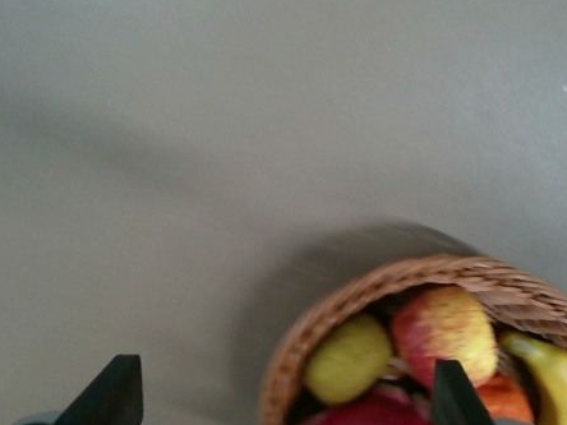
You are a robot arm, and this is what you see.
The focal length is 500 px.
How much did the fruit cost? I can't tell from the photo what the fruit cost.
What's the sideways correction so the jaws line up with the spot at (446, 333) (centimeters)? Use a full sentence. Centering the tool tip on the spot at (446, 333) calls for a sideways translation of 8.8 cm to the right.
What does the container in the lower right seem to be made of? It seems to be made of woven wicker or a similar material.
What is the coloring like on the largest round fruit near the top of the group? Mottled red and yellow
